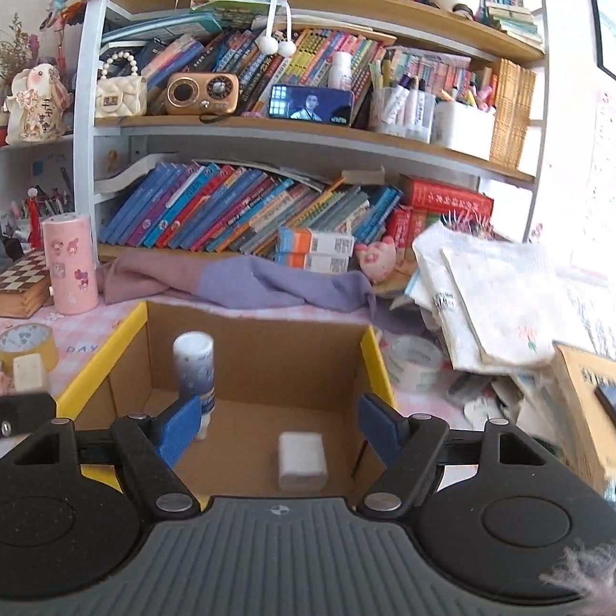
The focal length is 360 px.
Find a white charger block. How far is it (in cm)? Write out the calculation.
Pixel: (302, 460)
Opposite edges: (277, 462), (326, 462)
Apparent span = 326 - 277 = 49 px
True span ≈ 4.4 cm
Distance = focal length · true span / apparent span = 360 · 4.4 / 49 = 32.3 cm
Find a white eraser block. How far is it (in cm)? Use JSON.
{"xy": [29, 372], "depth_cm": 34.3}
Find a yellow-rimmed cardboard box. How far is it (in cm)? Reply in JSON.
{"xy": [375, 360], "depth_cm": 30.5}
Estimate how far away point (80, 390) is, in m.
0.231
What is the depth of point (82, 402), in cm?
23.3
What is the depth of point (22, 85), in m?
0.462
